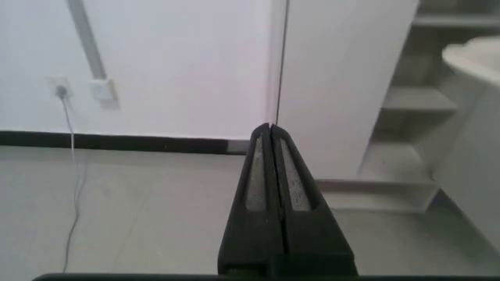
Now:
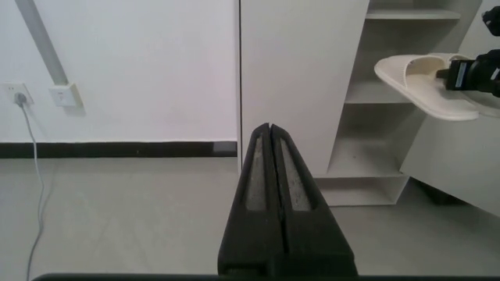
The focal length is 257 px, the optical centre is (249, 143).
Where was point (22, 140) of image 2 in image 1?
[60, 131]
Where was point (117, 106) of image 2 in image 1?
[150, 102]
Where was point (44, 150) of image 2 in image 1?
[79, 141]
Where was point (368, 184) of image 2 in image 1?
[395, 190]
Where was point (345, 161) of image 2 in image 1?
[375, 166]
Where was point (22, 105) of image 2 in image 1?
[62, 97]
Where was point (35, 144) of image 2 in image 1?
[72, 135]
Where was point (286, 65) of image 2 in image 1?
[326, 69]
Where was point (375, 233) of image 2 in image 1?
[402, 240]
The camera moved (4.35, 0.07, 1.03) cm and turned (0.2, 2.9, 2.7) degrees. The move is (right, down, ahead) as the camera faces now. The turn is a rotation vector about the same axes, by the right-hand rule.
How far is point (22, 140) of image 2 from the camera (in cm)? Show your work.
Same point in image 1: (60, 131)
Lens distortion: small
Corrected for the turn = (60, 131) rotated by (-0.2, -2.9, -2.7) degrees = (39, 141)
Shift in x = 39 - 22 = 17 px
Pixels from centre = 39 - 249 = -210 px
Depth = (focal length * move right - pixels from centre * move ahead) / shift = (257 * 4.35 - (-210) * 1.03) / 17 = (1117.95 - (-216.3)) / 17 = 1334.25 / 17 = 78.5 cm
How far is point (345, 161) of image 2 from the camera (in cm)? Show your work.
Same point in image 1: (375, 166)
Lens distortion: small
Corrected for the turn = (375, 166) rotated by (-0.2, -2.9, -2.7) degrees = (360, 161)
Shift in x = 360 - 345 = 15 px
Pixels from centre = 360 - 249 = 111 px
Depth = (focal length * move right - pixels from centre * move ahead) / shift = (257 * 4.35 - 111 * 1.03) / 15 = (1117.95 - 114.33) / 15 = 1003.62 / 15 = 66.9 cm
